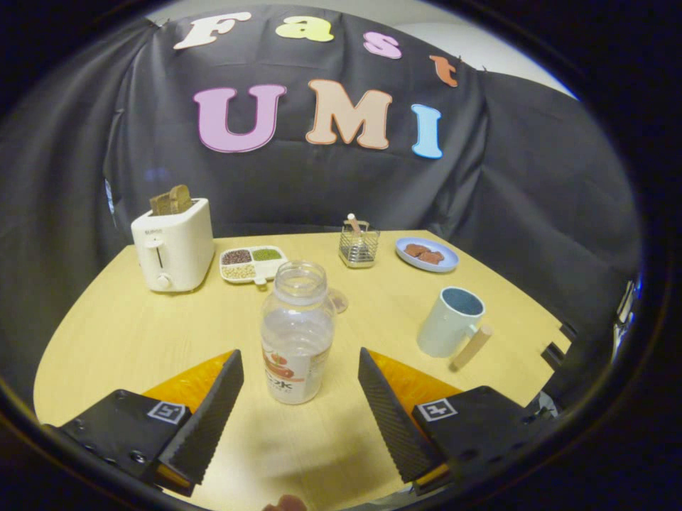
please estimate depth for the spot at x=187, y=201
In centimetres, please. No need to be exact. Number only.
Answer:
41
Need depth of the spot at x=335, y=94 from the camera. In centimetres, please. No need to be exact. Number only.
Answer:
64
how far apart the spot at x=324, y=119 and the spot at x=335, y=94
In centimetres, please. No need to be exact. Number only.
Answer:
13
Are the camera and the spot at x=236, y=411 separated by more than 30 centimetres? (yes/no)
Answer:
no
